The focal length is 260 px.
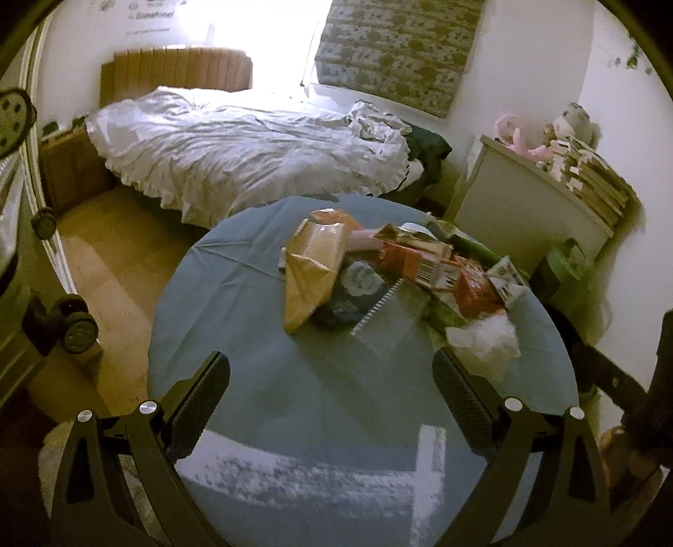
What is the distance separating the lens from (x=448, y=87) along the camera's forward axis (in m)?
1.349

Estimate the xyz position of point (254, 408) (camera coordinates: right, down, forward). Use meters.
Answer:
(-0.055, 0.091, 0.166)

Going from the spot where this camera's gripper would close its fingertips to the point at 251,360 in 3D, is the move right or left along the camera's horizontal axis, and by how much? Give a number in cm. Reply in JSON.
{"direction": "left", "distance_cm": 6.3}

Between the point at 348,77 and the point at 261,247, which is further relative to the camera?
the point at 348,77

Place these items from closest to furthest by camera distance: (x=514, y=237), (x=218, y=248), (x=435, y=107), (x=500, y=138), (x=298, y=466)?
(x=298, y=466) < (x=218, y=248) < (x=514, y=237) < (x=500, y=138) < (x=435, y=107)

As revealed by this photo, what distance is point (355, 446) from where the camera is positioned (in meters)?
0.163

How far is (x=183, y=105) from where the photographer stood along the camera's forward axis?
1327 mm

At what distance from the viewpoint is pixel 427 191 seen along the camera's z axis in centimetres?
187.0

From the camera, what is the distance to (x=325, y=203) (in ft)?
1.330

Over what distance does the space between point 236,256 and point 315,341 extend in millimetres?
131

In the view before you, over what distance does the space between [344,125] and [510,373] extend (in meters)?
1.701

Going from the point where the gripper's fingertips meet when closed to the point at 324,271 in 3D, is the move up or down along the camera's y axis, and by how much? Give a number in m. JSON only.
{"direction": "up", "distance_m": 0.045}

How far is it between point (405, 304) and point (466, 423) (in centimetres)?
16.4

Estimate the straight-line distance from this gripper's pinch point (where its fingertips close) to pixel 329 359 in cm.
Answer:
9.1

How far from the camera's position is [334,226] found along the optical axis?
29.4 cm

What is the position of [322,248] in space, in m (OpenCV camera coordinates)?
(-0.008, -0.035, 0.266)

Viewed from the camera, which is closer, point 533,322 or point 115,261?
point 533,322

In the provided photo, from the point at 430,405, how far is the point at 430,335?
8.4 centimetres

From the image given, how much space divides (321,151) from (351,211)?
1.448ft

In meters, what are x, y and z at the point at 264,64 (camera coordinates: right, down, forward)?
(-0.675, -2.224, 1.889)

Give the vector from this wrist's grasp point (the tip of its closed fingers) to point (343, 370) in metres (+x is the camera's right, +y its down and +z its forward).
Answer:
(0.011, 0.040, 0.080)

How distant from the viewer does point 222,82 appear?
69.66 inches

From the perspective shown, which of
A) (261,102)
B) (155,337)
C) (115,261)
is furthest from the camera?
(261,102)

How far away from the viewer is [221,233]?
0.293m

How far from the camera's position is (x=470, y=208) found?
76.4 centimetres

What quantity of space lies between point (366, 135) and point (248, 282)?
145.9cm

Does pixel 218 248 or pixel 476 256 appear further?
pixel 476 256
